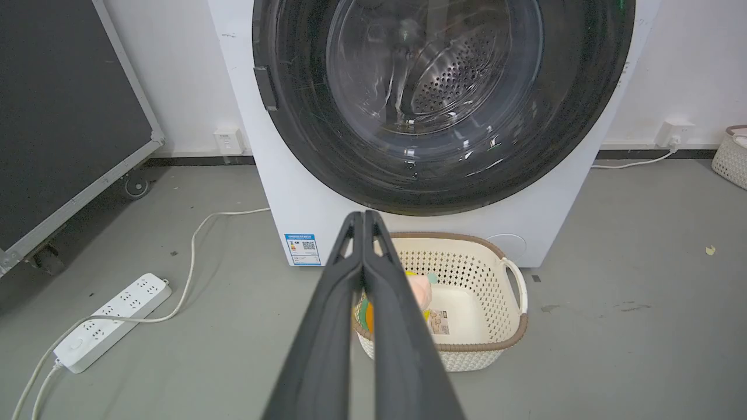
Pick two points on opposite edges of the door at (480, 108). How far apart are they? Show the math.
Real size ≈ 48.2 cm
Edges: (266, 108), (604, 108)
Size in the image = 604 − 266 = 338 px
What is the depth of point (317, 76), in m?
0.426
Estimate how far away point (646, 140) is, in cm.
101.2
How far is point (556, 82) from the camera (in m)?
0.382
